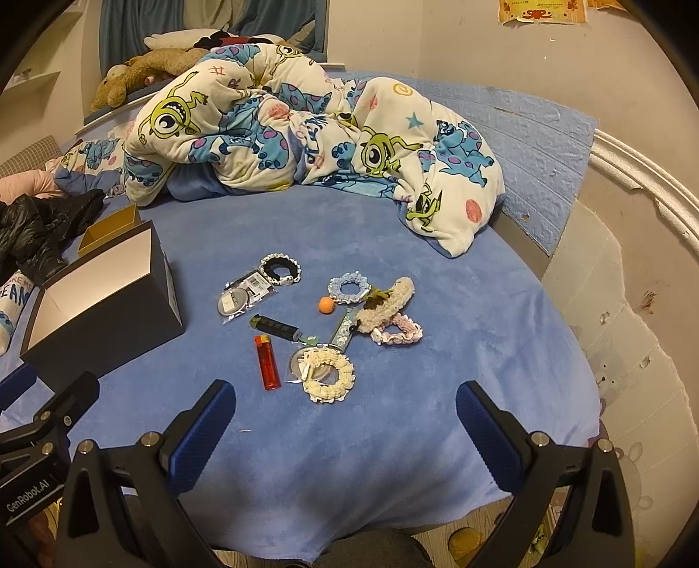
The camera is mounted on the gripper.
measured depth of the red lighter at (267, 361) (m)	0.329
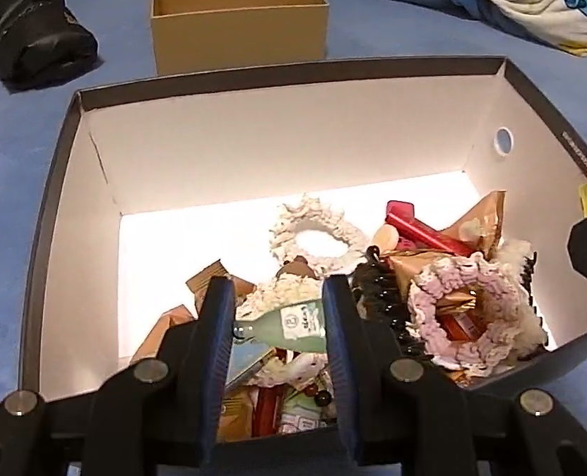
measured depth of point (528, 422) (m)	0.066
